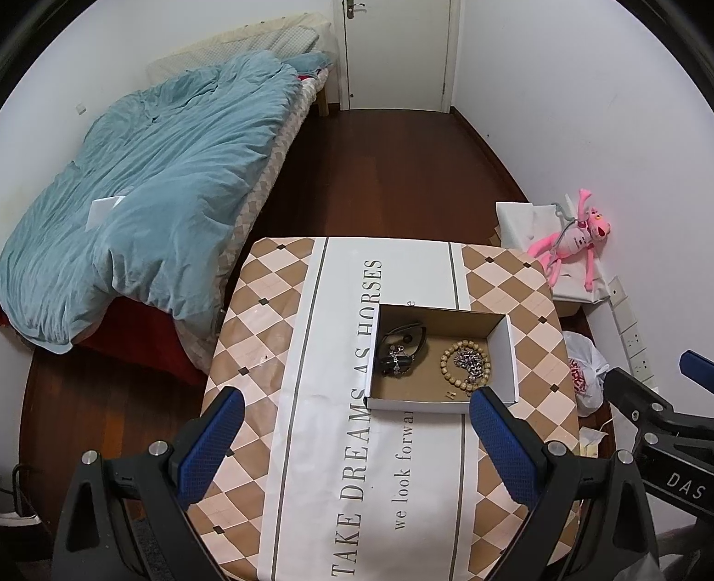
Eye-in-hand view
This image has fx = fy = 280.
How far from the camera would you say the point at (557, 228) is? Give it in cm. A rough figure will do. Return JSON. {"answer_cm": 86}
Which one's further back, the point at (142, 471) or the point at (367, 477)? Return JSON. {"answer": "point at (367, 477)"}
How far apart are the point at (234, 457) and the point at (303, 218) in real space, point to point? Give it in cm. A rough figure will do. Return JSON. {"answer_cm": 110}
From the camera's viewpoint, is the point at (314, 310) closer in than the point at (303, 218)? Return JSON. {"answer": true}
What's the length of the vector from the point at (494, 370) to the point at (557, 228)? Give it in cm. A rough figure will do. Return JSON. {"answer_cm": 85}
